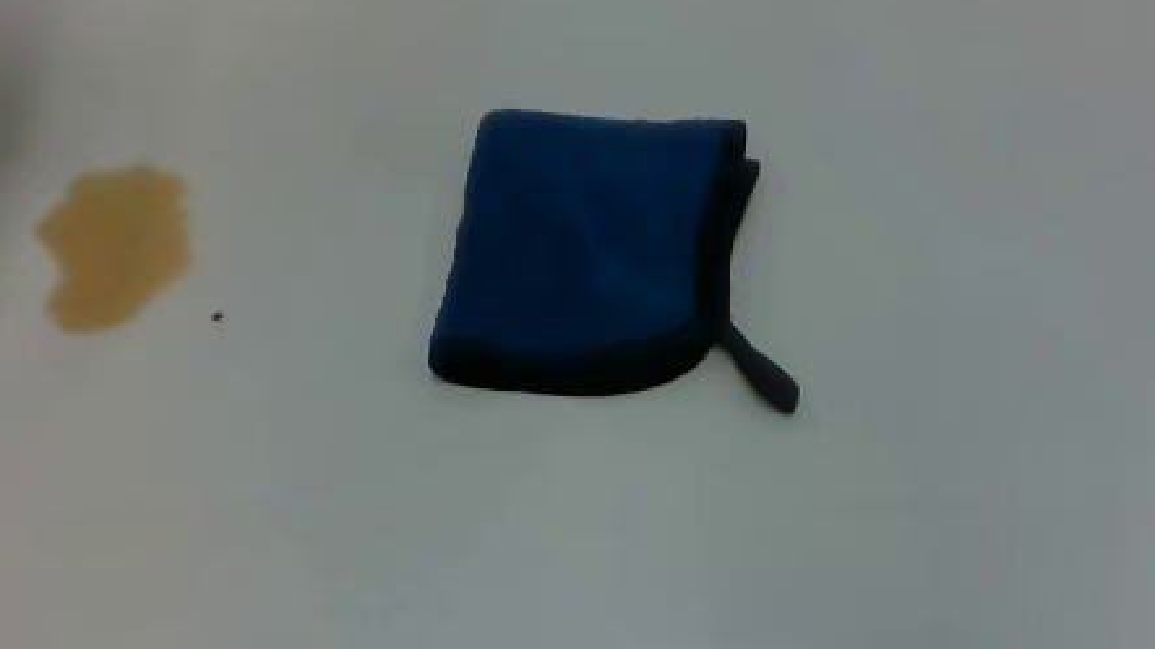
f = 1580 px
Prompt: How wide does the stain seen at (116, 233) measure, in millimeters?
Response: 48

